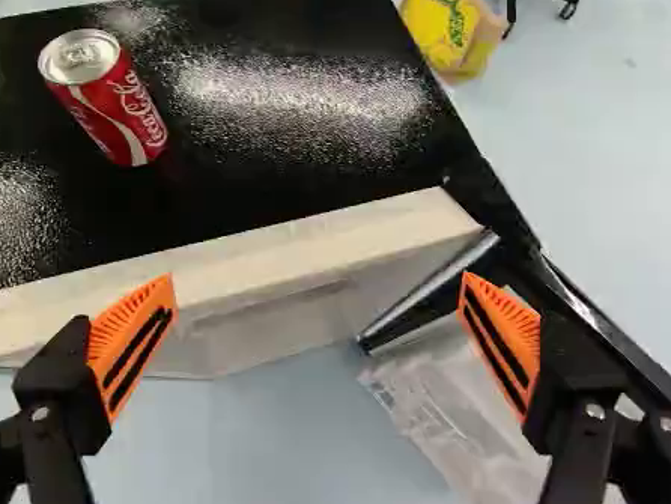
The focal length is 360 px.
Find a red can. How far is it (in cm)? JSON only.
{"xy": [83, 66], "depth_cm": 25.1}
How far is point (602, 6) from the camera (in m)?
1.802
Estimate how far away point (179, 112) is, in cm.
35.9
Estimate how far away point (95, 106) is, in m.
0.267
